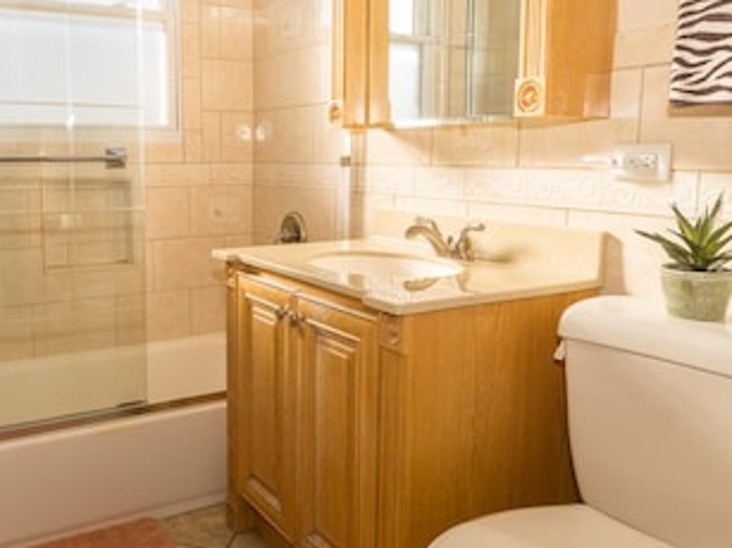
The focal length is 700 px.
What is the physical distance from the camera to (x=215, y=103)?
2873mm

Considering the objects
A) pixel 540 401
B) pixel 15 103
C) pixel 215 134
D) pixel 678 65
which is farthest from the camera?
pixel 215 134

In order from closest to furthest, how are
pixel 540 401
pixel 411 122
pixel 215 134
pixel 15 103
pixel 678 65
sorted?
pixel 678 65, pixel 540 401, pixel 411 122, pixel 15 103, pixel 215 134

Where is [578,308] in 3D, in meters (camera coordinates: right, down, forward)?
(0.39, 0.06, 1.38)

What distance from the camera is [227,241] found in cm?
298

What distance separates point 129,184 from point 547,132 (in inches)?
64.9

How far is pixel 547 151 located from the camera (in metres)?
1.70

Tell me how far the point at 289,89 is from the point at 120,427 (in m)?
1.38

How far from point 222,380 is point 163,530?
25.6 inches

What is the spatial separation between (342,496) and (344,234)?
993 mm

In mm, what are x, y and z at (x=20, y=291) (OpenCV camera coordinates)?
(-1235, 61, 2405)

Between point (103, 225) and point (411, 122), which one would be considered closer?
point (411, 122)

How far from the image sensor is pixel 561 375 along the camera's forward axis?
62.6 inches

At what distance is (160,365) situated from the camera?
2698 millimetres

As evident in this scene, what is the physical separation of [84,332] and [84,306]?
104 millimetres

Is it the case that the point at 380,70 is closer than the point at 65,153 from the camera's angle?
Yes

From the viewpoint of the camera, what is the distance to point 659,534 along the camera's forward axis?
1307mm

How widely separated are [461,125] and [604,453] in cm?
90

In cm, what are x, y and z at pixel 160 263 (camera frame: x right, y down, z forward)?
(-85, -5, 283)

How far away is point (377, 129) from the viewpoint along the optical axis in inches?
87.1

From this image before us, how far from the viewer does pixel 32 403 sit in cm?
215

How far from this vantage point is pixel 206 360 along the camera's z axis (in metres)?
2.81

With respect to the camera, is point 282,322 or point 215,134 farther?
point 215,134
